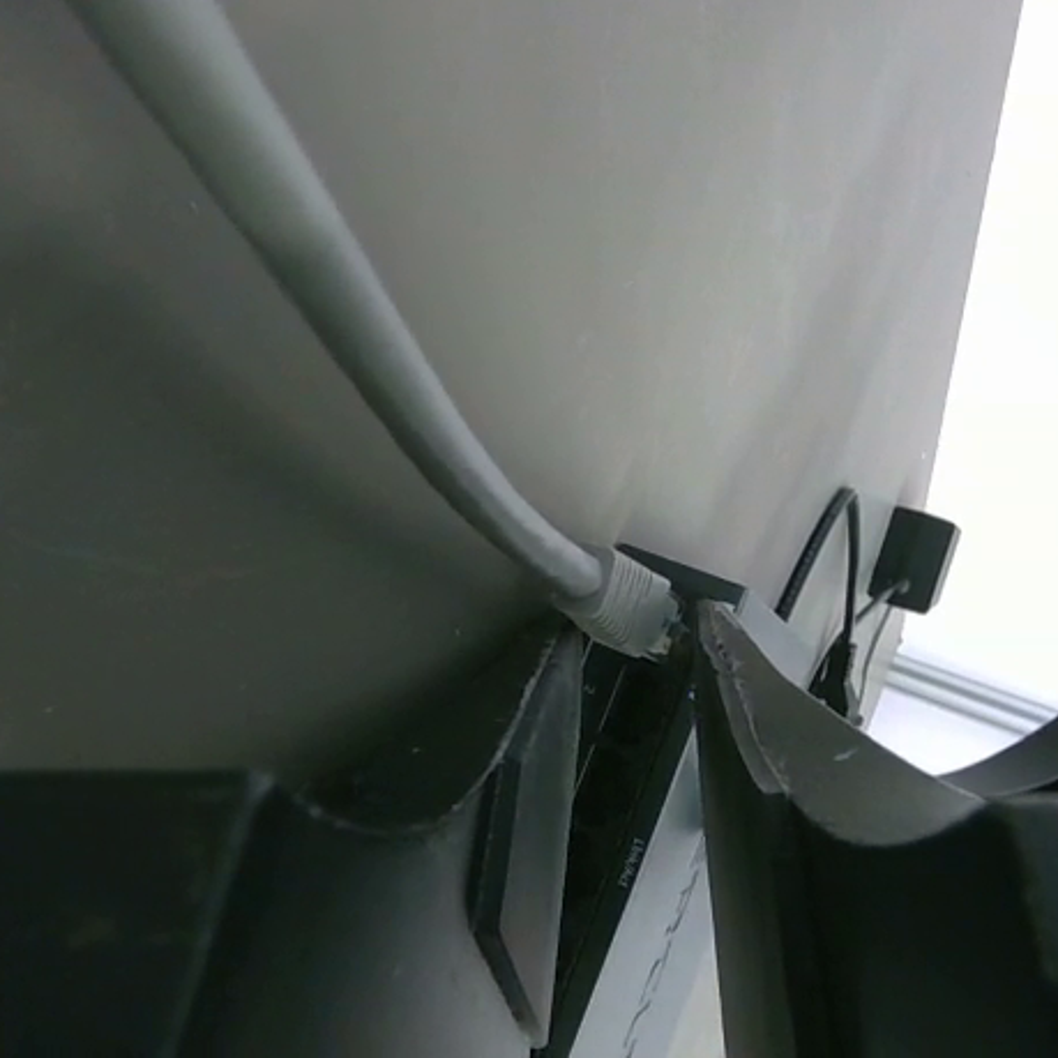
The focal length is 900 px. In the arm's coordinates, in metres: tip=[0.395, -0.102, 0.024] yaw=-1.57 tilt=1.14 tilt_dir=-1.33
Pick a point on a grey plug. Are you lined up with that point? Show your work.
Grey plug: at (628, 600)
Where the gripper would land if lowered vertically: (630, 622)
Offset right in the image ~ -0.004 m
Offset up in the image ~ 0.009 m
Image right, in the arm's axes = (cos(yaw), sin(yaw)) = (cos(-1.57), sin(-1.57)) = (0.001, -1.000)
Image up, in the arm's axes = (-sin(yaw), cos(yaw)) = (1.000, 0.001)
Move = offset right * image right + offset up * image up = -0.004 * (0.001, -1.000) + 0.009 * (1.000, 0.001) = (0.009, 0.004) m
Goal = tip + move = (0.395, -0.102) + (0.009, 0.004) = (0.404, -0.098) m
Length of the move = sqrt(0.009**2 + 0.004**2) = 0.010 m
Lined up (within 0.02 m)? 0.010 < 0.02, so yes
